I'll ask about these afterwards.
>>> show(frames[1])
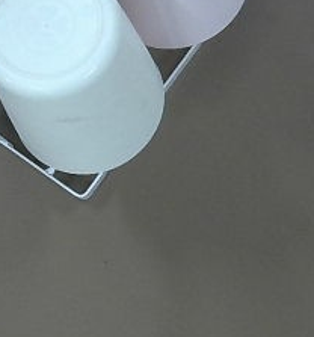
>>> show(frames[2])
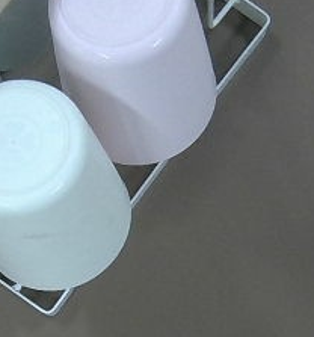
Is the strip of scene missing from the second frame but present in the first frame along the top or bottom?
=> bottom
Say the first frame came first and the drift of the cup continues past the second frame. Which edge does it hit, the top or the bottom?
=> the bottom
